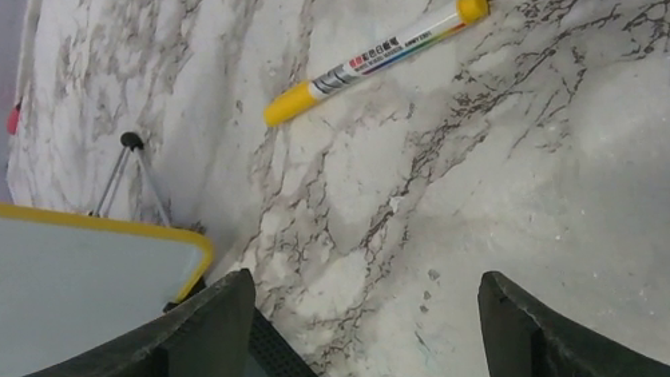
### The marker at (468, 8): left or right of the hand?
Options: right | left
right

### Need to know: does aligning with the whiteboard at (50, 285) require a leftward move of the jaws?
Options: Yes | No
Yes

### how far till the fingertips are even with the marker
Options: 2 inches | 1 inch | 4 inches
4 inches

